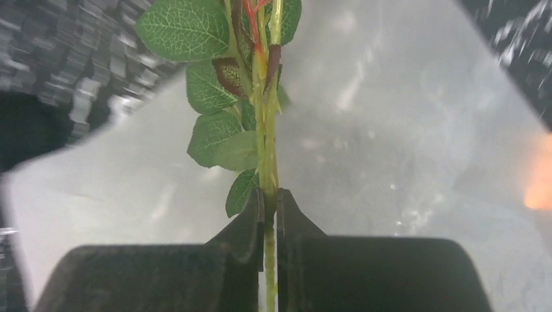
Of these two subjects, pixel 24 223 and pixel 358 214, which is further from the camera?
pixel 24 223

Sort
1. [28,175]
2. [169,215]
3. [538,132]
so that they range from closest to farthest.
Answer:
[538,132] → [169,215] → [28,175]

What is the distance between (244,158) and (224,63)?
0.04 meters

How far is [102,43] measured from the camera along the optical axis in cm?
31.1

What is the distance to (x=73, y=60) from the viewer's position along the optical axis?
0.32 m

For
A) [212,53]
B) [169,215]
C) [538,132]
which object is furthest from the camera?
[169,215]

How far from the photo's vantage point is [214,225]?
28.6cm

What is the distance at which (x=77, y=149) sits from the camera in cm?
31.8

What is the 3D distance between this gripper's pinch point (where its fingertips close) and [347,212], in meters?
0.13

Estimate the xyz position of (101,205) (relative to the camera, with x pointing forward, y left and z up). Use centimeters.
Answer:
(30.7, 19.2, -5.1)

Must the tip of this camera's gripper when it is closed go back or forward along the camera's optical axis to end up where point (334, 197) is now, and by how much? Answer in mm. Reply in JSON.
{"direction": "forward", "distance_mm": 108}

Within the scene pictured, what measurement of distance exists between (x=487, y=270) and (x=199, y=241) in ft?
0.85

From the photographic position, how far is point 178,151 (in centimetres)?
29.2

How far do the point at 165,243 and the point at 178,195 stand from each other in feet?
0.18

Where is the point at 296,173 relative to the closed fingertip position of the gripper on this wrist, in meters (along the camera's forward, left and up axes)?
(0.115, -0.021, 0.005)

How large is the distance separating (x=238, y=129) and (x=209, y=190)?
14.8cm

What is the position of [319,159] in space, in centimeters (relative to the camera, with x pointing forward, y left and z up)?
(25.9, -4.0, -0.1)

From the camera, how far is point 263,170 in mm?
126

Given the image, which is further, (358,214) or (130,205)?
(130,205)

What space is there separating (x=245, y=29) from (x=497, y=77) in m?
0.22

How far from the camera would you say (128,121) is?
305mm

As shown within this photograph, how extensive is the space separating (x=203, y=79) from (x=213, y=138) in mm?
32

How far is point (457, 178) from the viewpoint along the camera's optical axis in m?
0.23

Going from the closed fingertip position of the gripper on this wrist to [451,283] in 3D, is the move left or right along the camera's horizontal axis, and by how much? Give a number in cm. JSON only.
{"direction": "right", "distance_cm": 2.1}

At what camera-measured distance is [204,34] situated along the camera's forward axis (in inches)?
4.39

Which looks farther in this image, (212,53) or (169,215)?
(169,215)

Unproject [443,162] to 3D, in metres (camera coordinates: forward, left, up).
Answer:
(0.233, -0.139, -0.003)
